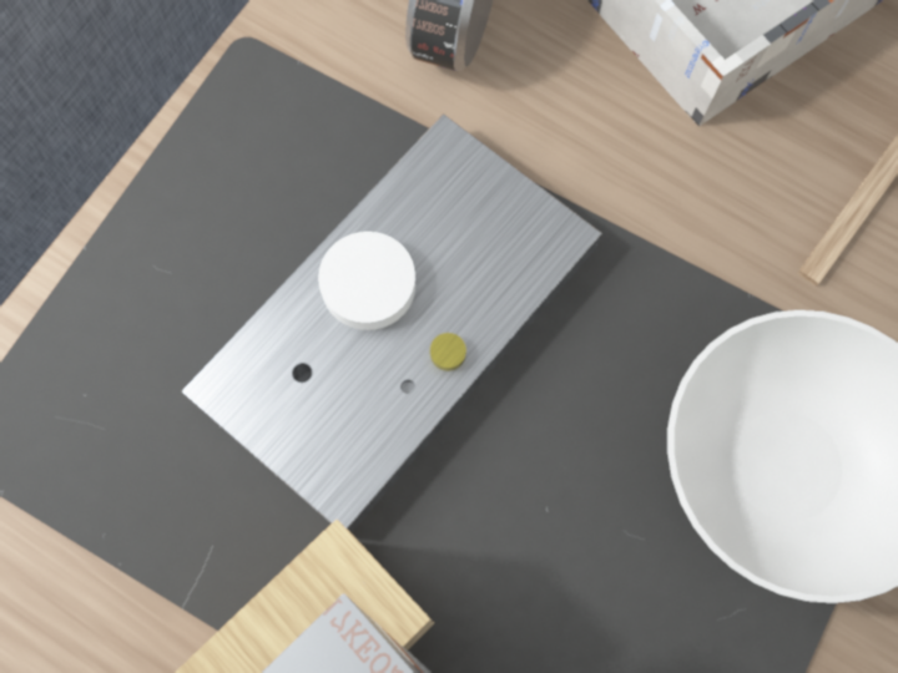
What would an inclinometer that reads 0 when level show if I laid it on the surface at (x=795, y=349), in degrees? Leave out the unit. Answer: 55
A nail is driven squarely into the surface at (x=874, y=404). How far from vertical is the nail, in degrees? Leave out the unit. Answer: 48
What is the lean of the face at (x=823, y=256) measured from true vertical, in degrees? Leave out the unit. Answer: 90
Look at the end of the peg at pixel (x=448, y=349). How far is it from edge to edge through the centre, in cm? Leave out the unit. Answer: 2
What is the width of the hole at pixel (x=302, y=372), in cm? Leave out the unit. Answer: 1
